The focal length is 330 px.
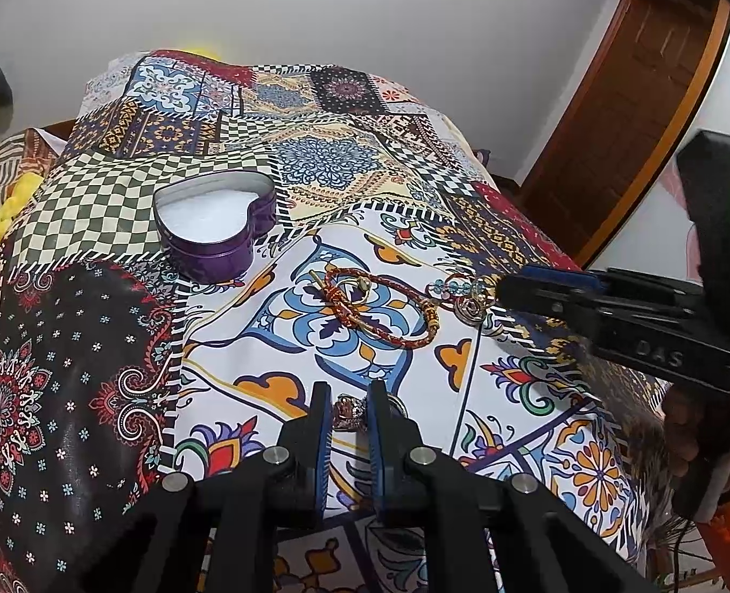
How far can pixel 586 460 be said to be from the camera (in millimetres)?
107

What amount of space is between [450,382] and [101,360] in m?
0.186

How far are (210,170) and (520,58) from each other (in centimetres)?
187.9

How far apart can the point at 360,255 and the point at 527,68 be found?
6.447 ft

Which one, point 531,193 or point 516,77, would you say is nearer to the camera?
point 516,77

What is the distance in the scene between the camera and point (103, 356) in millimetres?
140

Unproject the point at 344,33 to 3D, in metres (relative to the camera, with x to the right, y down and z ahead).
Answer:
(-0.070, -1.109, 1.062)

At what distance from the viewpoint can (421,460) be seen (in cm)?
7.5

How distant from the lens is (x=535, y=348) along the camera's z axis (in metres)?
0.179

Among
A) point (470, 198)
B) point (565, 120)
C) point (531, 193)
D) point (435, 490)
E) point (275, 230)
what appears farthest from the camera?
point (531, 193)

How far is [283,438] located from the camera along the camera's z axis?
8.7 cm

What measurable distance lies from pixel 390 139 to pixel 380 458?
482 mm

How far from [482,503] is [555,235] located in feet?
6.613

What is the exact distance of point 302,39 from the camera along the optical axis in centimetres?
103.7

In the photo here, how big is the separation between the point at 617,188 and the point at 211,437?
1.917 metres

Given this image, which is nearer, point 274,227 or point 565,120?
point 274,227

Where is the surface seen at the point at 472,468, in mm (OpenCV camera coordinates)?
(40, 63, 105)

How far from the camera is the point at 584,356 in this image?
0.567 feet

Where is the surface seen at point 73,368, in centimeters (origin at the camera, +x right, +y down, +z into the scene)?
(-16.3, 3.9, 12.8)

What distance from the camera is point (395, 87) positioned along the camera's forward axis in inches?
27.28

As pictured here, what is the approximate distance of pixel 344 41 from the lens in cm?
109.6

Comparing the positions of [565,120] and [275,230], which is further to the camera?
[565,120]

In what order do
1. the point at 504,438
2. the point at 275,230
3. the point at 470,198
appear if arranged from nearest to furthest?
the point at 504,438 → the point at 275,230 → the point at 470,198
